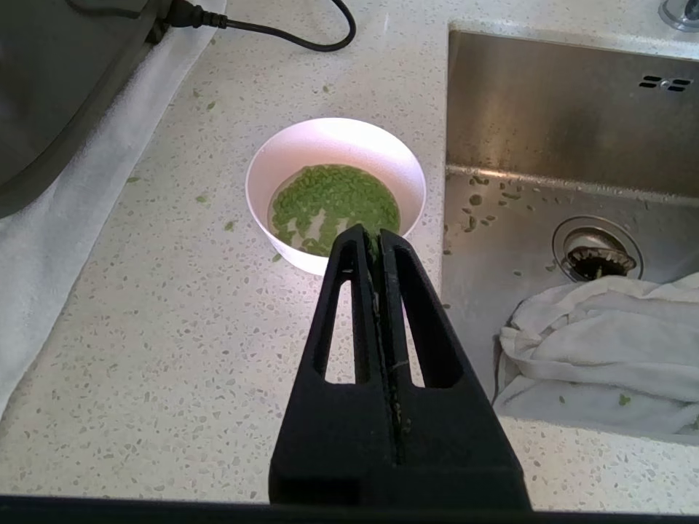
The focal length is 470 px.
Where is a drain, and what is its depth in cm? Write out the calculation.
Pixel: (596, 252)
Opposite edges: (553, 250), (636, 245)
Apparent size = √((636 − 553)² + (250 − 245)²) = 83 px
Real size ≈ 11.4 cm
Depth = focal length × real size ÷ apparent size = 470 × 11.4 ÷ 83 = 64.6 cm
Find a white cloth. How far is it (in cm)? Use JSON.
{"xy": [638, 357], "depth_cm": 52.8}
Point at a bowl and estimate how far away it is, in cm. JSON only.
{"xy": [324, 140], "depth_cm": 33.6}
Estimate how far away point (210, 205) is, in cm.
36.1
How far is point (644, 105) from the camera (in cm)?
53.2
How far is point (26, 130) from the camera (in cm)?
25.4
